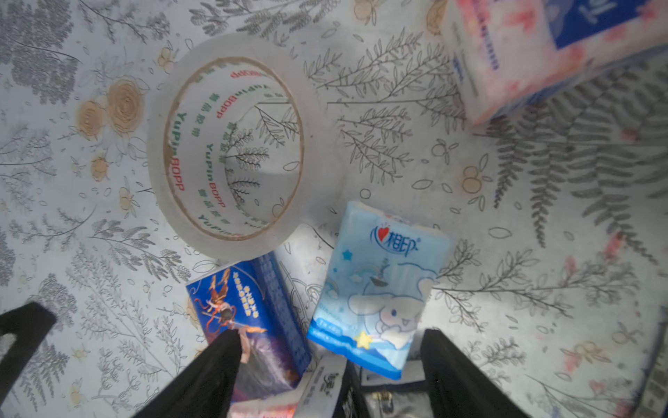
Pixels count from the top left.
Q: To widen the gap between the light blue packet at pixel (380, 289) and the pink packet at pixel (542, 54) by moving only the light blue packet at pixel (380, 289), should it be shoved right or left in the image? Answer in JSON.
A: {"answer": "left"}
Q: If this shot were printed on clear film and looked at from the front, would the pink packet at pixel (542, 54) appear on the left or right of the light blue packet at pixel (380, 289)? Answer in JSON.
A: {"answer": "right"}
